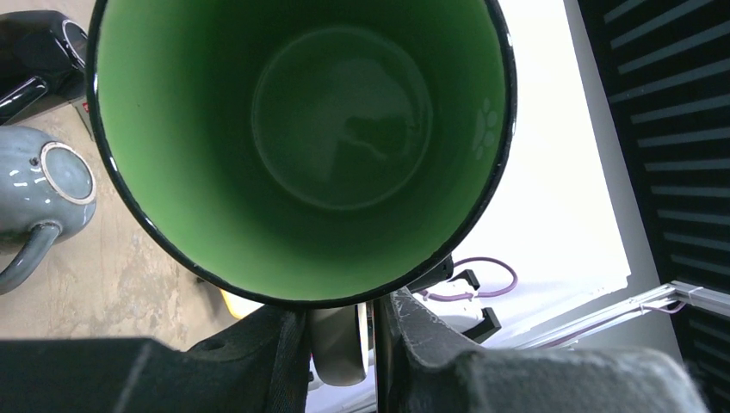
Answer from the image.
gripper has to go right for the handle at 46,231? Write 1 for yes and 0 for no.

0

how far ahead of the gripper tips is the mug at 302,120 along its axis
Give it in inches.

The fingertips would draw level with the mug at 302,120 after a forward move of 2.2 in.

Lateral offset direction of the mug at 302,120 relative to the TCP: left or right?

Compared with the jaws, the mug at 302,120 is off to the left.

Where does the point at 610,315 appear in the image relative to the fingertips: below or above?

The point at 610,315 appears below the fingertips in the image.

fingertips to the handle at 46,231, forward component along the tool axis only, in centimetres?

Looking down the gripper's axis, the fingertips are behind the handle at 46,231 by 8.8 cm.

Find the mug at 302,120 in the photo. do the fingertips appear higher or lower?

The fingertips are lower in the photo.

